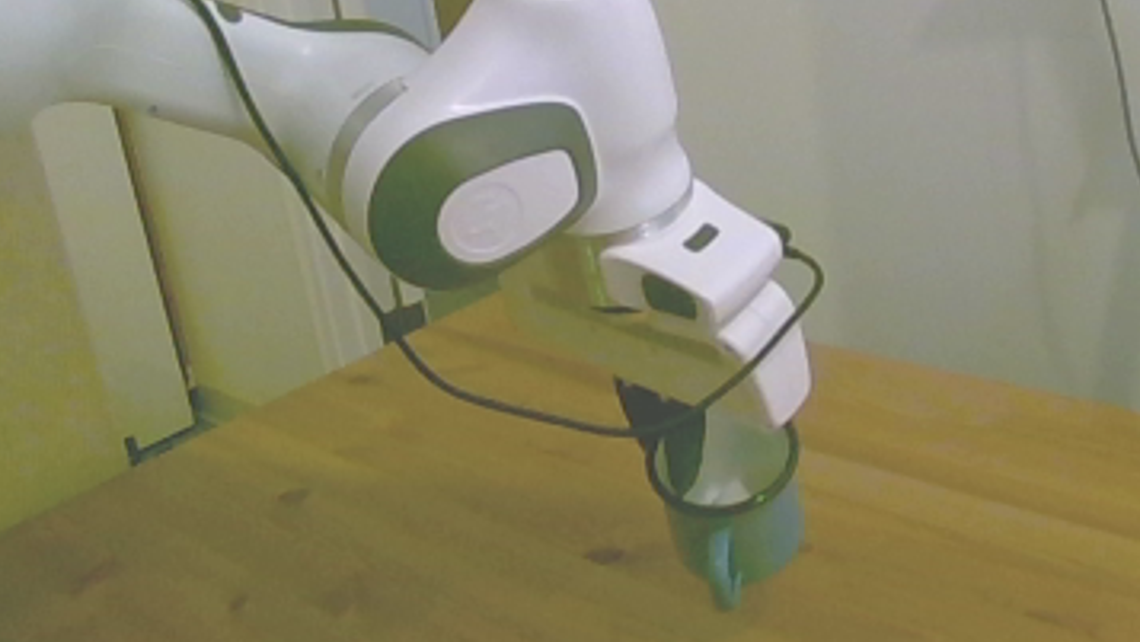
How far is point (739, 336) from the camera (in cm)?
62.8
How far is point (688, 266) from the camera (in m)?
0.627
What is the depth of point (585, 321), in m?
0.714
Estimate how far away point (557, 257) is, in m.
0.650
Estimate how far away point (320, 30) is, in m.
0.640
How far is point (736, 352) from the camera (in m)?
0.633
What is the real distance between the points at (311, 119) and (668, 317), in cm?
20.2
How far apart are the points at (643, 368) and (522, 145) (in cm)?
19.6
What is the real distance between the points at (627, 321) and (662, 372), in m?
0.034
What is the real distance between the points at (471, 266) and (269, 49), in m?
0.153
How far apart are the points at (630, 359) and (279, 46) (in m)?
0.253
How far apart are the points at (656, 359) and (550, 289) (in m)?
0.079
